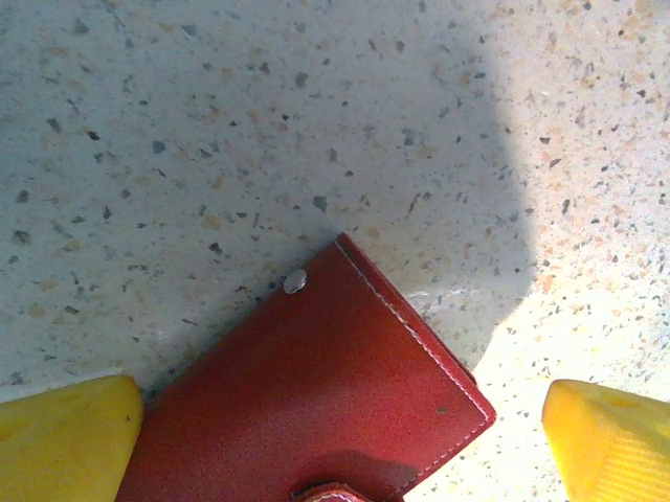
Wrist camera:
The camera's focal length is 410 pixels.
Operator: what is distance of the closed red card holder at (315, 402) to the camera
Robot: about 0.097 meters
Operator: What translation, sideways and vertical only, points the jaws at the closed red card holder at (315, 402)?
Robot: 0.006 meters to the left and 0.004 meters down
